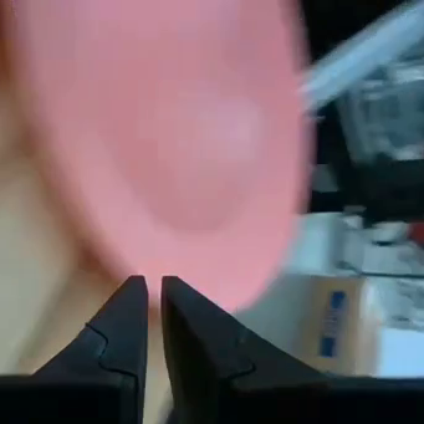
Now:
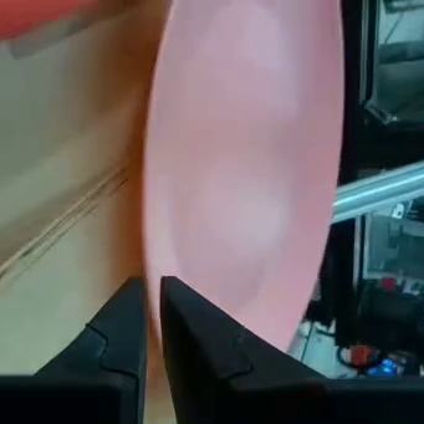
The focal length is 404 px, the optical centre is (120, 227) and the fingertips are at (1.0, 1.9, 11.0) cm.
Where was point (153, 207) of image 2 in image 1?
[81, 162]
